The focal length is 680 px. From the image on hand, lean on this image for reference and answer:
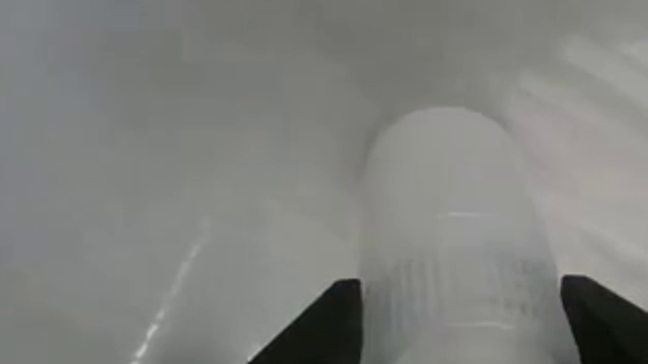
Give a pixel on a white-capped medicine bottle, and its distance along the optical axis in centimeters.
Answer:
(457, 279), 9.3 centimeters

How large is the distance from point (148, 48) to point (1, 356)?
111 millimetres

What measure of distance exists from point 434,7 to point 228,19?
0.04m

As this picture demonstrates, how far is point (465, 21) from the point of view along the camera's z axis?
0.13 metres

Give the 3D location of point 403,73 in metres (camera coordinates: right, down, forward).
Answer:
(0.016, -0.022, 0.139)

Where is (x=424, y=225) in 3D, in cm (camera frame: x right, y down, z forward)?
(1.6, 0.7, 10.6)

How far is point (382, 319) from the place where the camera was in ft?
0.31

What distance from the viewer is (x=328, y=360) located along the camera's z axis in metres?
0.08

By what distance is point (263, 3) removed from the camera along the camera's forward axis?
0.448 feet

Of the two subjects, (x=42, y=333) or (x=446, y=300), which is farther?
(x=42, y=333)

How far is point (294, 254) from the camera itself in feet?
0.55

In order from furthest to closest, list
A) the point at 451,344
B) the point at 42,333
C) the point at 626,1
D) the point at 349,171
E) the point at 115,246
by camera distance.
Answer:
the point at 42,333
the point at 115,246
the point at 349,171
the point at 626,1
the point at 451,344

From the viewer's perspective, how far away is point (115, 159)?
16.2 cm

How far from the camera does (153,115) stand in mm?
154

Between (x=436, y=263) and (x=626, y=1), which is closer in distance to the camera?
(x=436, y=263)

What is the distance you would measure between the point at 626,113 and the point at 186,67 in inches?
3.62

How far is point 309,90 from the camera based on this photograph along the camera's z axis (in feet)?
0.47

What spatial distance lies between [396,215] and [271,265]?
64 millimetres
